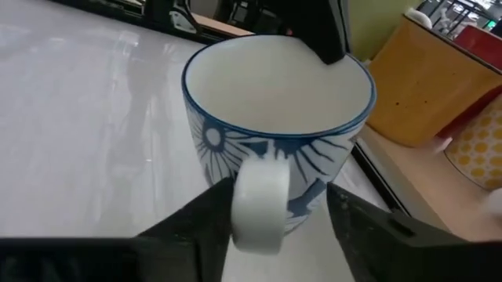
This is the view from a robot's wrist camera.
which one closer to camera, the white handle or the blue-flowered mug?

white handle

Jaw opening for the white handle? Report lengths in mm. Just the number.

19

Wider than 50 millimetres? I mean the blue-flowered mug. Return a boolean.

True

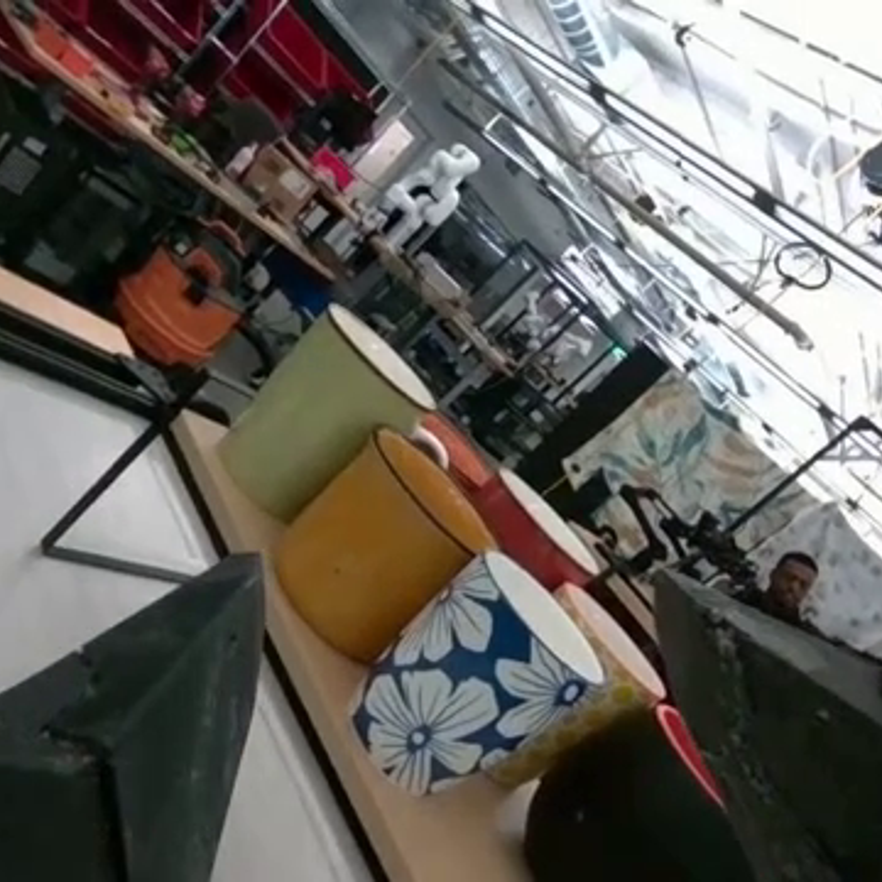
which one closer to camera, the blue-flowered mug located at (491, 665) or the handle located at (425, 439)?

blue-flowered mug

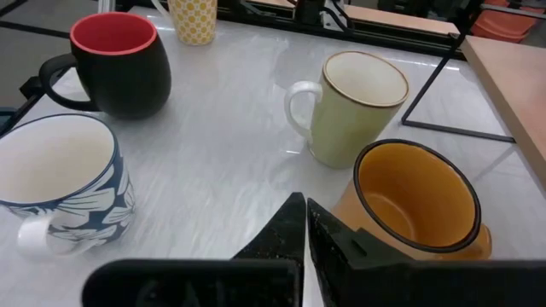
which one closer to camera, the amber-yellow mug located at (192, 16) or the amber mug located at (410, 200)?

amber mug

